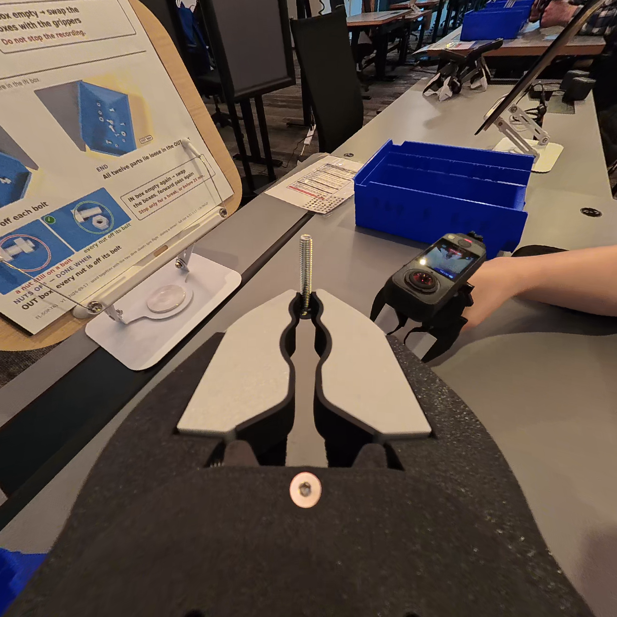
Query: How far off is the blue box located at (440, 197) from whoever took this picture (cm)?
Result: Its depth is about 42.0 cm.
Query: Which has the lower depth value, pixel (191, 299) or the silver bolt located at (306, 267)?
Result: Looks like the silver bolt located at (306, 267).
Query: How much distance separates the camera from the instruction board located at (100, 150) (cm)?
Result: 26.1 cm from the camera.
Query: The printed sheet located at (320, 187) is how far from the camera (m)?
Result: The depth is 0.677 m.
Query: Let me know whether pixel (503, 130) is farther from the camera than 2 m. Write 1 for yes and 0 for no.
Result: 0
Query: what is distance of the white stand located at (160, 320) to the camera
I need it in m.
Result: The depth is 0.418 m.
